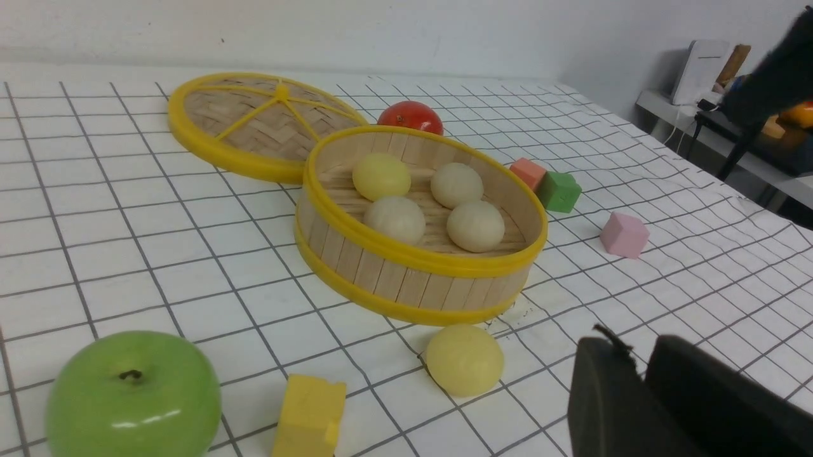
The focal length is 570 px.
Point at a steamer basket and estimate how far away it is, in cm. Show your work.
Pixel: (433, 284)
Edges: (303, 187), (530, 266)
Span in the image = √((530 − 303)² + (266 − 187)²) = 240 px
Real span ≈ 19.4 cm
Depth = focal length × real span / span in the image = 570 × 19.4 / 240 = 46.1 cm
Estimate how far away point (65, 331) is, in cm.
35.6
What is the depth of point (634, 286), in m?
0.599
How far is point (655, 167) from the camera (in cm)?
90.5
